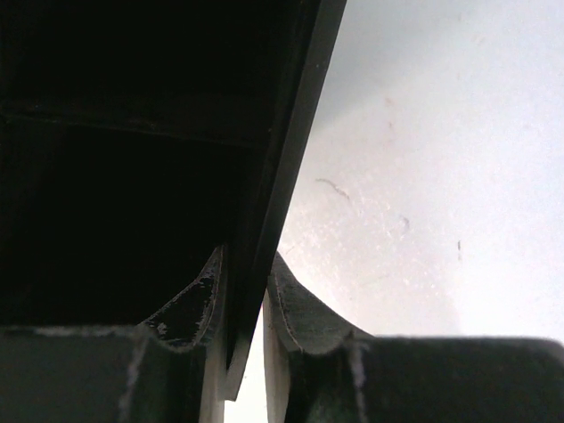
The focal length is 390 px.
The spot at pixel <28, 75> and the spot at pixel <368, 257>: which is further from the camera? -> spot at pixel <368, 257>
Which of the spot at pixel <327, 384> or the spot at pixel <99, 254> is the shorter distance from the camera? -> spot at pixel <327, 384>
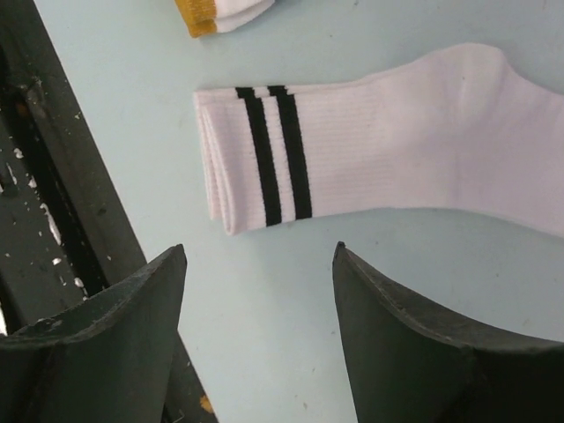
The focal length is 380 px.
Which of the spot at pixel <368, 280> or the spot at pixel <425, 51> is the shorter distance from the camera? -> spot at pixel <368, 280>
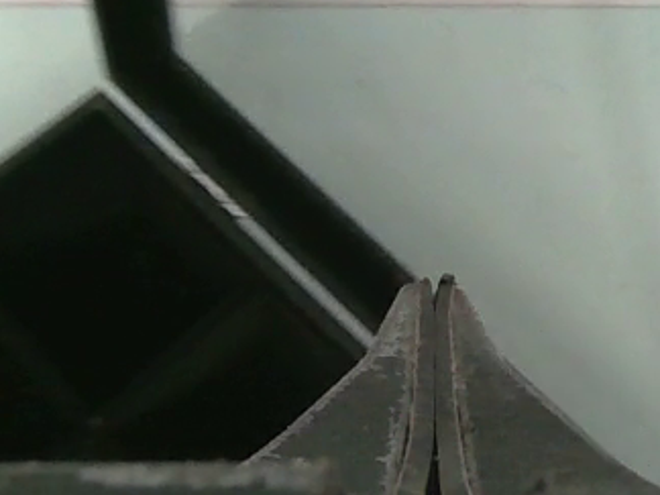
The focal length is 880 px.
Which of the spot at pixel <414, 212> or the spot at pixel <5, 377> is the shorter distance from the camera? -> spot at pixel <5, 377>
